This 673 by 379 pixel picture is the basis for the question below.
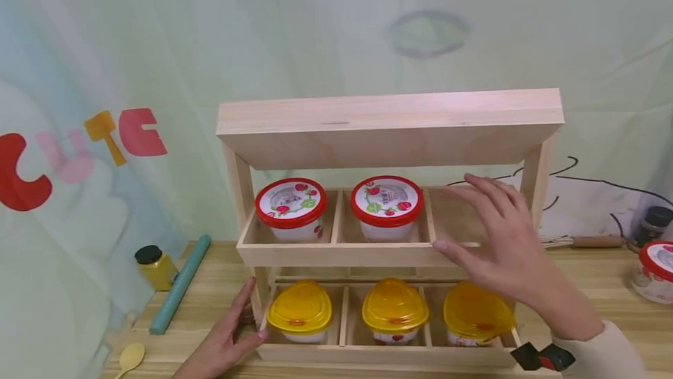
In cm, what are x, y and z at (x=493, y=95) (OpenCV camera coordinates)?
(17.9, -11.9, 39.1)

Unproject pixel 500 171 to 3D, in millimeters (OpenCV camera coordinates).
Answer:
(312, -37, 641)

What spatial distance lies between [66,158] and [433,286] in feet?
1.949

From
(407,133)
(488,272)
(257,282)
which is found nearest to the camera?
(488,272)

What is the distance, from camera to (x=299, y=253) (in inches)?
17.75

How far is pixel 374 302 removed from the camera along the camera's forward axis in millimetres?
486

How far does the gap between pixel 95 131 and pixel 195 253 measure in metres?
0.316

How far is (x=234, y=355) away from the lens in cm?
47.9

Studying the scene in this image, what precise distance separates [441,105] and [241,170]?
28.0 centimetres

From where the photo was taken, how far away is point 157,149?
63.6cm

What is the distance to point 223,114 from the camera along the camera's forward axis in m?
0.415

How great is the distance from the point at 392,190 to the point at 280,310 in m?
0.253

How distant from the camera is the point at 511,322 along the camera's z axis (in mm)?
458

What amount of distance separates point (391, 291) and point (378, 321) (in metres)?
0.052

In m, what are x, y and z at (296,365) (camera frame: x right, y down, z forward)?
(-0.062, 0.302, 0.515)

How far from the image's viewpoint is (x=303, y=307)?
491 millimetres

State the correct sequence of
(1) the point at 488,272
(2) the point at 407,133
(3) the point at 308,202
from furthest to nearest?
(3) the point at 308,202, (2) the point at 407,133, (1) the point at 488,272

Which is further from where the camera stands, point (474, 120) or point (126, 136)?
point (126, 136)

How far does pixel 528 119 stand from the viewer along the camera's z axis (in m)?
0.380

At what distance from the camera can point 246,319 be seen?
59.3 cm

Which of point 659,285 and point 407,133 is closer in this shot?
point 407,133

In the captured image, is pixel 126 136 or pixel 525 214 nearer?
pixel 525 214

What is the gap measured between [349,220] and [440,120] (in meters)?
0.216
